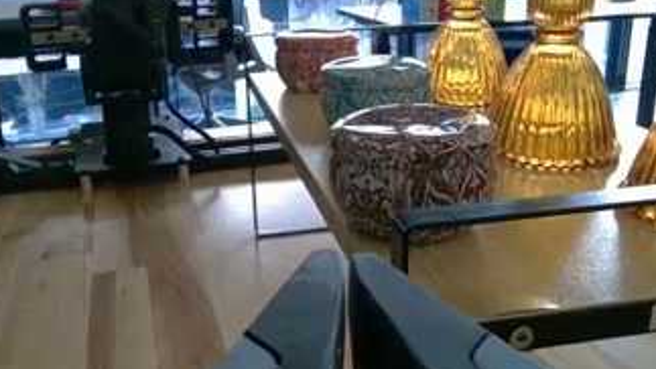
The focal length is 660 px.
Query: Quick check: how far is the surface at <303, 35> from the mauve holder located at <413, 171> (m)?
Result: approx. 0.28 metres
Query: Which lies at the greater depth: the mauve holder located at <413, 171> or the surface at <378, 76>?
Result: the surface at <378, 76>
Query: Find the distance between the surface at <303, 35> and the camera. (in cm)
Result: approx. 47 centimetres
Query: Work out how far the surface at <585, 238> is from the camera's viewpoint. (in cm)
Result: approx. 24 centimetres
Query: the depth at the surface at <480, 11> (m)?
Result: approx. 0.43 metres
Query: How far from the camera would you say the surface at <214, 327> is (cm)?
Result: approx. 46 centimetres
